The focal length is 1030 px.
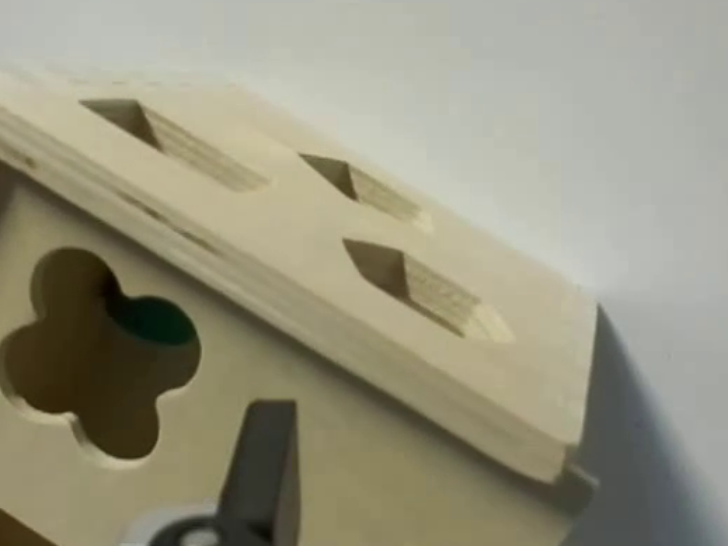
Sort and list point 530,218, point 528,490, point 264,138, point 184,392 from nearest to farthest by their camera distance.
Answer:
point 528,490 → point 184,392 → point 264,138 → point 530,218

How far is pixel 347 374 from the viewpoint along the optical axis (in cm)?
19.4

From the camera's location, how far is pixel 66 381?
0.244 meters

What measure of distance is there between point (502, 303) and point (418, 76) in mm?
94

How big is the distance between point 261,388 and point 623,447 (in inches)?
6.13

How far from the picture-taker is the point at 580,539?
1.068 ft

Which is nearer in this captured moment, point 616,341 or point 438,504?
point 438,504

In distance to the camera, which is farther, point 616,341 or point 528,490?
point 616,341

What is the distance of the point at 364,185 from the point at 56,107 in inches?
4.37

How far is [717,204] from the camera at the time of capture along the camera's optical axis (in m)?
0.297

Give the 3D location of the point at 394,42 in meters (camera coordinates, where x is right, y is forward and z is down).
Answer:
(0.009, 0.313, -0.069)

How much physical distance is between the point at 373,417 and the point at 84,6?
20.4cm

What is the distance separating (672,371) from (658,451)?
2.6cm

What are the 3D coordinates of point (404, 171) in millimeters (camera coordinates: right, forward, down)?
(13, 319, -31)

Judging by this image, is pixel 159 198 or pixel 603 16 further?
pixel 603 16

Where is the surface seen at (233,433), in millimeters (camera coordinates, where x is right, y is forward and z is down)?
(-26, 207, 32)

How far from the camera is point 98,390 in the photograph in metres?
0.248

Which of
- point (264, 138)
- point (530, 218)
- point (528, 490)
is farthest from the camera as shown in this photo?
point (530, 218)

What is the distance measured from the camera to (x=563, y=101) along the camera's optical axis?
30.3 centimetres

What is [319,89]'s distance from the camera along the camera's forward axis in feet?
1.054

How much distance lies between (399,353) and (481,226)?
0.135 metres

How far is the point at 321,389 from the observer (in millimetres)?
196

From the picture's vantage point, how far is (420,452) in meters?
0.190
